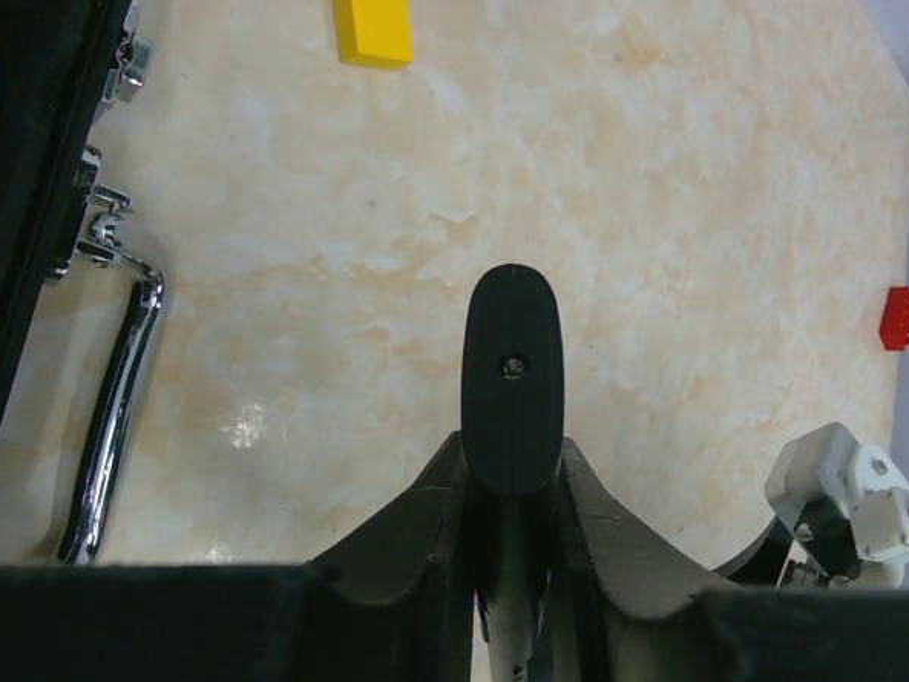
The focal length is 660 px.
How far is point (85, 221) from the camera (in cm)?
16.1
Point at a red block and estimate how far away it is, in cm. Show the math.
Location: (903, 305)
Edge pixels: (892, 349), (906, 286)
Apparent size = sqrt((906 - 892)**2 + (349 - 286)**2) = 65 px
Physical size ~ 7.2 cm
Distance from the camera = focal length * physical size / apparent size = 660 * 7.2 / 65 = 73.1 cm
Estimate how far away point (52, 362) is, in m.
0.183
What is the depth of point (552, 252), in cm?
33.0
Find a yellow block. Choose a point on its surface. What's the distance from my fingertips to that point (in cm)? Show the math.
Where the fingertips would meet: pixel (510, 454), depth ~ 14.9 cm
Yellow block: pixel (376, 45), depth ~ 24.2 cm
Forward = object depth - fingertip depth = 24.2 - 14.9 = 9.3 cm
Right of the fingertips ~ -4.9 cm
Down from the fingertips ~ -13.8 cm
Straight-line distance = sqrt(forward**2 + right**2 + down**2) = sqrt(9.3**2 + (-4.9)**2 + (-13.8)**2) = 17.3 cm
